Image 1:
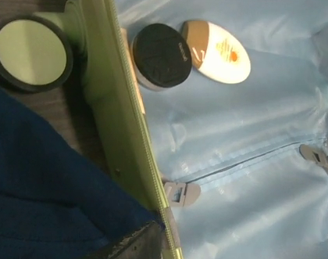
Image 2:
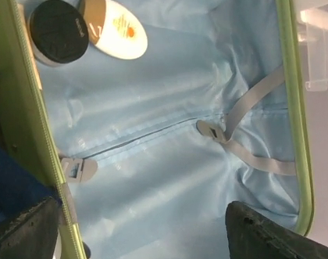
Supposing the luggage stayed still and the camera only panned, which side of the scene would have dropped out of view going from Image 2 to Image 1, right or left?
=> right
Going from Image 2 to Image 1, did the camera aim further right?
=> no
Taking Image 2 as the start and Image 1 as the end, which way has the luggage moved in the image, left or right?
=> right
